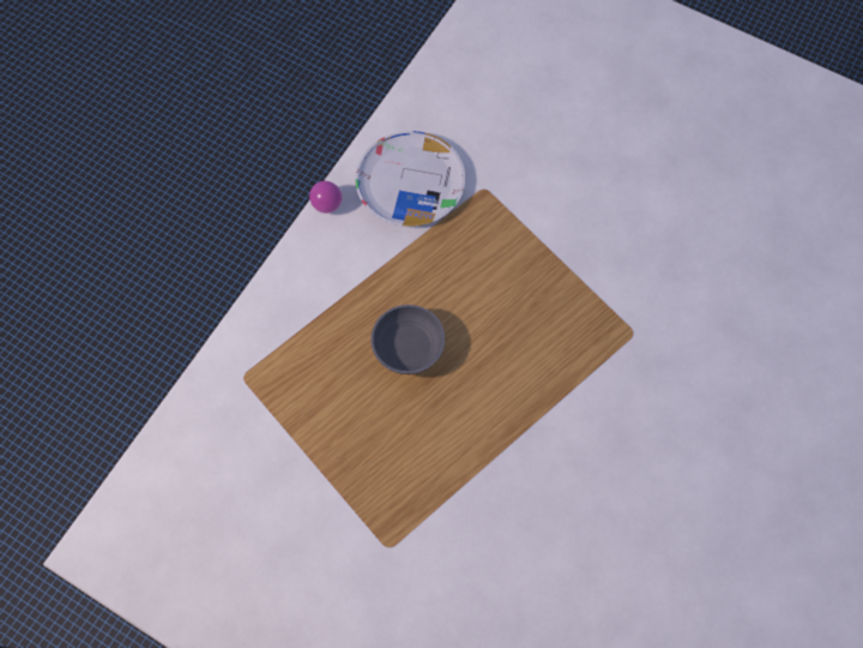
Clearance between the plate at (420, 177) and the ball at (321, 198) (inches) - 0.8 inches
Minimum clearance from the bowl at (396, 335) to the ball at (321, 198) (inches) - 6.1 inches
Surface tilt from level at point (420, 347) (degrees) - 0 deg
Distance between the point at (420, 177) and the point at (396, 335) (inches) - 8.5 inches
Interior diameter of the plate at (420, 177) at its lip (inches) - 5.1 inches
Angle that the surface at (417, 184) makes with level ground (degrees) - 0 deg
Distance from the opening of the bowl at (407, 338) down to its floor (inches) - 0.9 inches
